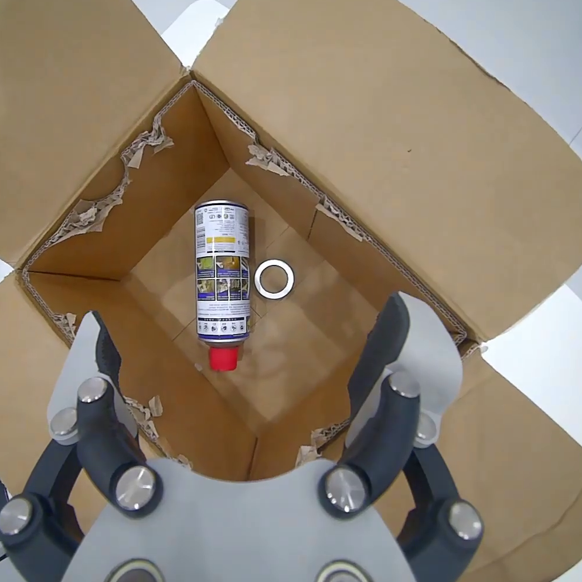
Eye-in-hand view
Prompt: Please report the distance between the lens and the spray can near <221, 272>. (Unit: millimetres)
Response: Roughly 317 mm from the viewpoint.

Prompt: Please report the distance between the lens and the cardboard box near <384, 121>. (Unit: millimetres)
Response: Roughly 188 mm from the viewpoint.

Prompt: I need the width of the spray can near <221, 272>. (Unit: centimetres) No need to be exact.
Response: That'd be about 6 cm.

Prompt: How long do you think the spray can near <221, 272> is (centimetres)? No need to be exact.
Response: Probably 20 cm.

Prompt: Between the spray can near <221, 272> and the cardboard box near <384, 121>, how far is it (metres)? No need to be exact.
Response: Looks like 0.21 m.

